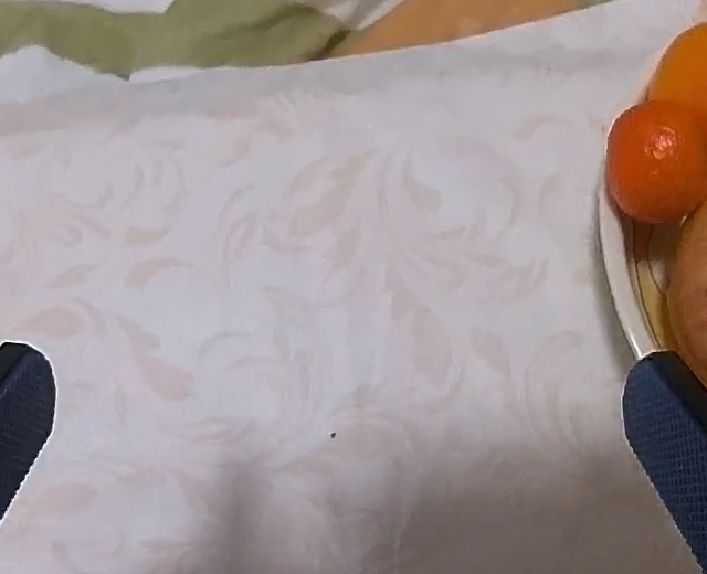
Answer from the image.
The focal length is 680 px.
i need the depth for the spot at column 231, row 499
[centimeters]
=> 20.7 cm
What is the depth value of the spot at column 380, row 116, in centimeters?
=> 25.3 cm
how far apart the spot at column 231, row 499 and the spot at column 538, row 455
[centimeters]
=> 9.7 cm
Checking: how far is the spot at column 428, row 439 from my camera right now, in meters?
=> 0.212 m
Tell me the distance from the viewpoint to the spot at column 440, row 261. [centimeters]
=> 23.2 cm
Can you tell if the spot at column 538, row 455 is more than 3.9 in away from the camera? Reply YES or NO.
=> YES
